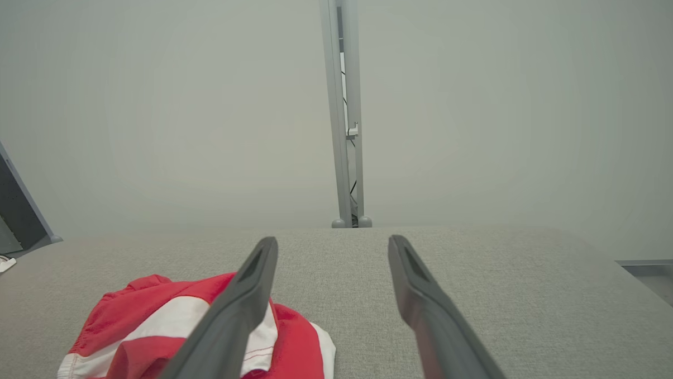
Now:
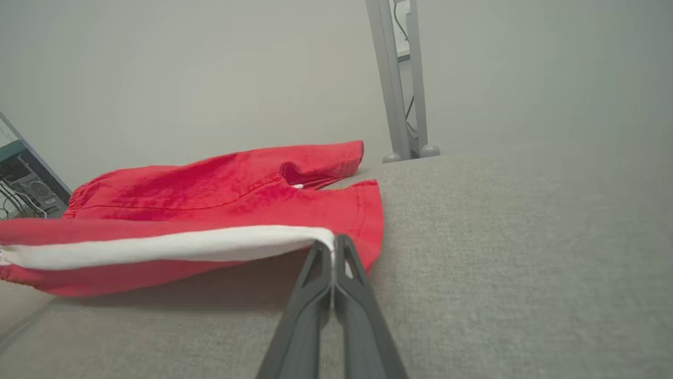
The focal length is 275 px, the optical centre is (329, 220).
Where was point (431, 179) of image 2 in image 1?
[360, 241]
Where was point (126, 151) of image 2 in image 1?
[112, 186]
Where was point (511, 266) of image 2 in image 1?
[387, 281]
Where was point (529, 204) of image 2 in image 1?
hidden
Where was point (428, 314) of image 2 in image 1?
[352, 297]
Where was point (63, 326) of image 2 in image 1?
hidden
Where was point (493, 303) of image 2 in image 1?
[378, 293]
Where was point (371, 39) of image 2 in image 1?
[331, 144]
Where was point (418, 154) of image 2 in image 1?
[357, 219]
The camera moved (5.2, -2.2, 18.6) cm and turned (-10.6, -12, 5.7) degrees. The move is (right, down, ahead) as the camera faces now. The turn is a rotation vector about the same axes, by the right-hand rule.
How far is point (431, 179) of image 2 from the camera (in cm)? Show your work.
In image 1: (360, 241)
Lens distortion: small
With the camera's turn undone = (360, 241) rotated by (10.6, 12, -5.7) degrees = (420, 183)
Shift in x = 420 - 431 = -11 px
Pixels from centre = 420 - 329 = 91 px
Depth = (focal length × move right - pixels from centre × move ahead) / shift = (275 × 5.2 - 91 × 18.6) / (-11) = (1430 - 1692.6) / (-11) = -262.6 / (-11) = 23.9 cm
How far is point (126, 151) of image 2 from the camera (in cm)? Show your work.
In image 1: (112, 186)
Lens distortion: small
With the camera's turn undone = (112, 186) rotated by (10.6, 12, -5.7) degrees = (184, 158)
Shift in x = 184 - 126 = 58 px
Pixels from centre = 184 - 329 = -145 px
Depth = (focal length × move right - pixels from centre × move ahead) / shift = (275 × 5.2 - (-145) × 18.6) / 58 = (1430 - (-2697)) / 58 = 4127 / 58 = 71.2 cm
